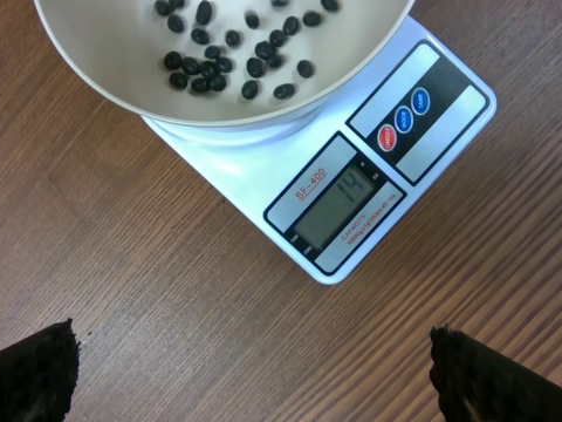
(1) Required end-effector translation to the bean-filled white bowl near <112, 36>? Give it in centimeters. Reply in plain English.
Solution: I can touch the bean-filled white bowl near <112, 36> with my fingertips by moving 7.7 cm to the left, 6.8 cm up and 14.3 cm forward.
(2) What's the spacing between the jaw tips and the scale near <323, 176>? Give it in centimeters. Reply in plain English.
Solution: From the end effector fingertips to the scale near <323, 176> it is 14.5 cm.
